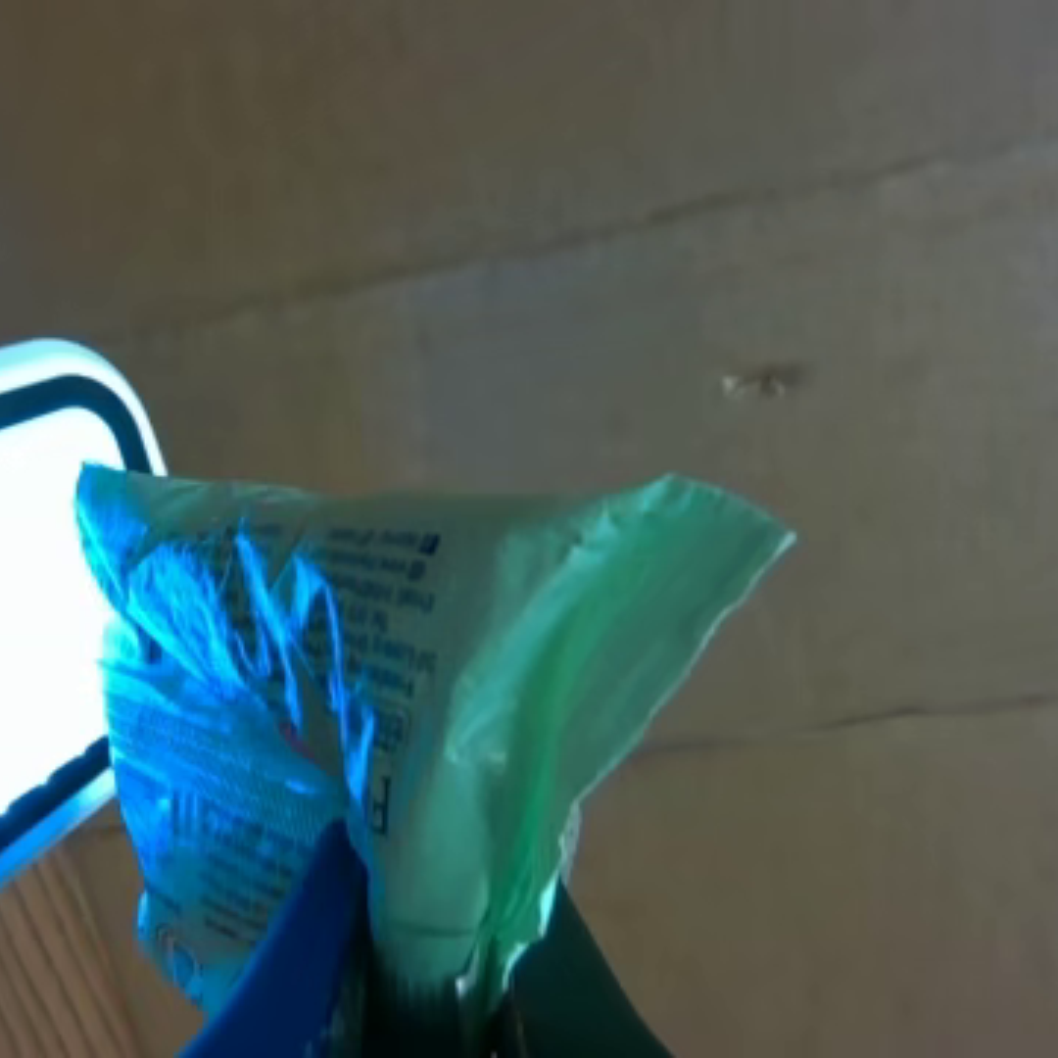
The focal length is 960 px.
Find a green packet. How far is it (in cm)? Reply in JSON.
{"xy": [401, 659], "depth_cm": 8.3}
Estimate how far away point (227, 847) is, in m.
0.113
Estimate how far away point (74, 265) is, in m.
0.250
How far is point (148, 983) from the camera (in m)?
0.298
